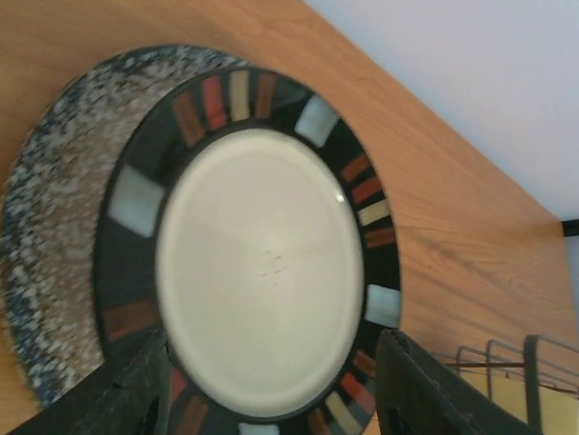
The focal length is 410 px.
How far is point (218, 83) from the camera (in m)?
0.210
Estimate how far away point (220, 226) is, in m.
0.218
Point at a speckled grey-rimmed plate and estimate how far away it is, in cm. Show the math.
Pixel: (50, 209)
Opposite edges: (14, 352), (161, 46)
Span in the image = sqrt((161 - 14)^2 + (352 - 46)^2) = 339 px
Real span: about 18.1 cm
Depth = focal length * real span / span in the image = 410 * 18.1 / 339 = 21.9 cm
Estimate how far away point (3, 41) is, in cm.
21.1
